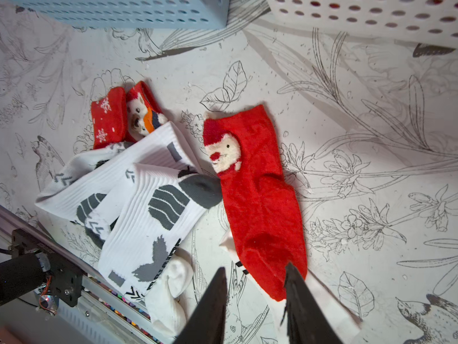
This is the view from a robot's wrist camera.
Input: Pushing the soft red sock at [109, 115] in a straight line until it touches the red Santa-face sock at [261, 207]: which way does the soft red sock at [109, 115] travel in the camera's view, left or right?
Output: right
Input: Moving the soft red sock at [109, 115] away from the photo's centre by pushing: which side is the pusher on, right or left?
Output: right
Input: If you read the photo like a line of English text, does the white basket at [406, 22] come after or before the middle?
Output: after
